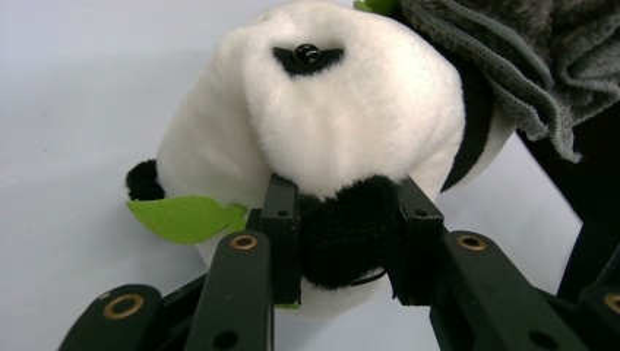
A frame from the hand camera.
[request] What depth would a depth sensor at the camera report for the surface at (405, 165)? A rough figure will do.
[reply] 0.09 m
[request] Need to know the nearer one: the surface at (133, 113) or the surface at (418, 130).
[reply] the surface at (418, 130)
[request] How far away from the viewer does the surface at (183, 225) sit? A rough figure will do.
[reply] 0.12 m
